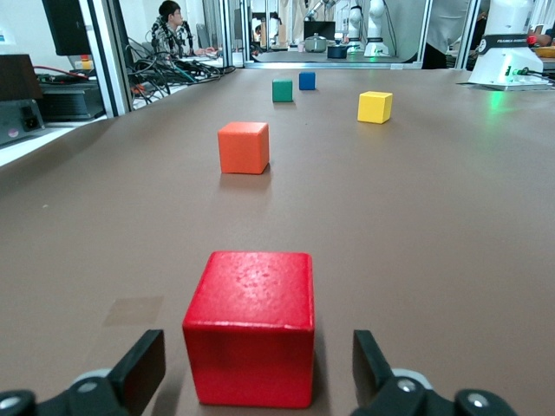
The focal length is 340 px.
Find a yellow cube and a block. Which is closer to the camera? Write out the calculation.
Yellow cube: at (375, 104), depth: about 60.7 cm
Block: at (249, 316), depth: about 12.7 cm
Comparison: 12.7 < 60.7
Closer: block
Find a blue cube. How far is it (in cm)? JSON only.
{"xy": [307, 78], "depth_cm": 101.4}
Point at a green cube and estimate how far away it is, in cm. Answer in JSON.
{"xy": [282, 87], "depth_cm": 81.9}
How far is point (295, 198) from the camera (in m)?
0.33
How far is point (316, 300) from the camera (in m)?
0.20
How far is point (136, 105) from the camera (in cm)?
80.8
